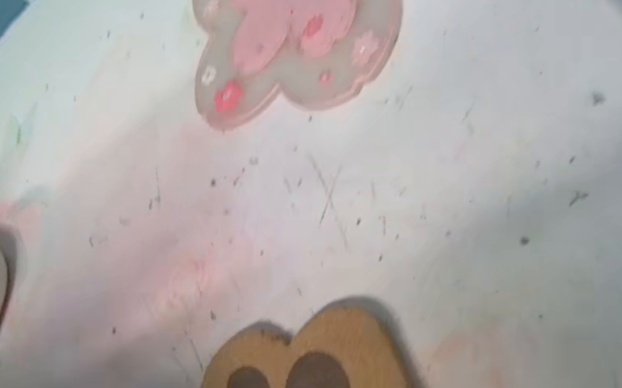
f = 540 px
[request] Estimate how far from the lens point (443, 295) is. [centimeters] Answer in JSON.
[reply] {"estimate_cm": 19}
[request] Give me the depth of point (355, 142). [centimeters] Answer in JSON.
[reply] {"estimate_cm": 24}
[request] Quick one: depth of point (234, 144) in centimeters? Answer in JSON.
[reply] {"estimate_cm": 29}
